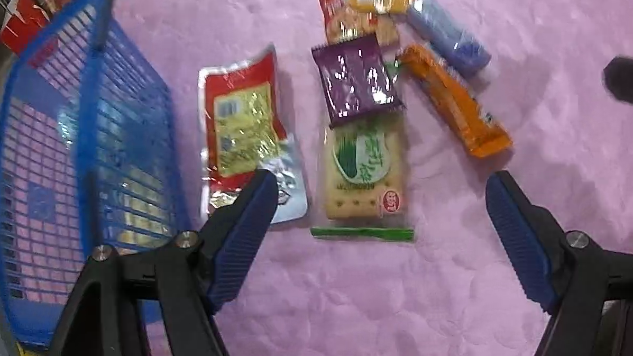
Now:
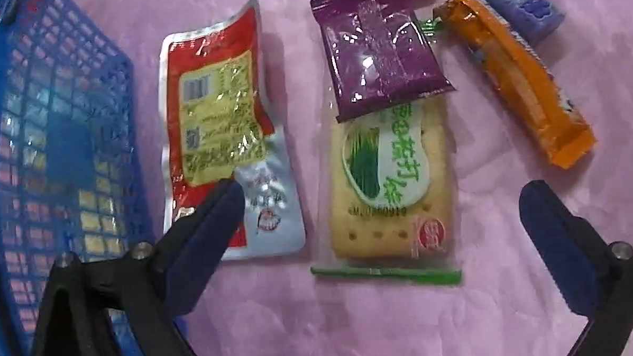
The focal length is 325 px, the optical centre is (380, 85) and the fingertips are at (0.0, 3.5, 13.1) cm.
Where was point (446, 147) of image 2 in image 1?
[400, 145]
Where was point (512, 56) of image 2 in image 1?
[446, 86]
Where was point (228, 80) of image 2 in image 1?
[252, 102]
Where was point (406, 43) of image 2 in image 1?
[376, 78]
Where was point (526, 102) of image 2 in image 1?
[454, 116]
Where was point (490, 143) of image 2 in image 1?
[434, 143]
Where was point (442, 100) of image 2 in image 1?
[400, 115]
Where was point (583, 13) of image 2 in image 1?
[511, 51]
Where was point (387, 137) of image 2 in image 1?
[361, 138]
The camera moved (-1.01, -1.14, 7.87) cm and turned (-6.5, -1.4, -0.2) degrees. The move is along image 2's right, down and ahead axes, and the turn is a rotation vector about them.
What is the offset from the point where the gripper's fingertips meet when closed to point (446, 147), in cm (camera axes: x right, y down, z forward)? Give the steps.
In image 1: (400, 145)
Lens distortion: small
With the camera's turn undone = (400, 145) rotated by (6.5, 1.4, 0.2) degrees = (408, 108)
Parallax in y = 108 - 147 = -39 px
Pixels from centre = 108 - 85 = 23 px
Depth = (focal length * move down - pixels from centre * move ahead) / parallax = (325 * (-1.14) - 23 * 7.87) / (-39) = (-370.5 - 181.01) / (-39) = -551.51 / (-39) = 14.1 cm
Right of the camera = (x - centre x) * depth / focal length = (446 - 380) * 14.1 / 325 = 2.9 cm
Down from the camera = (y - centre y) * depth / focal length = (147 - 85) * 14.1 / 325 = 2.7 cm
Offset = (right, down, depth) - fingertips = (2.9, 2.7, 14.1) - (0.0, 3.5, 13.1) = (2.9, -0.8, 1.0) cm
Between the fingers? maybe
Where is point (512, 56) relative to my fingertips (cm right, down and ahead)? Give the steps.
In image 1: (446, 86)
Lens distortion: too large to triangulate
Estimated depth: about 14.1 cm
Right of the camera: about 6.1 cm
Down from the camera: about -1.3 cm
Offset = (right, down, depth) - fingertips = (6.1, -1.3, 14.1) - (0.0, 3.5, 13.1) = (6.1, -4.8, 1.0) cm
Between the fingers? no
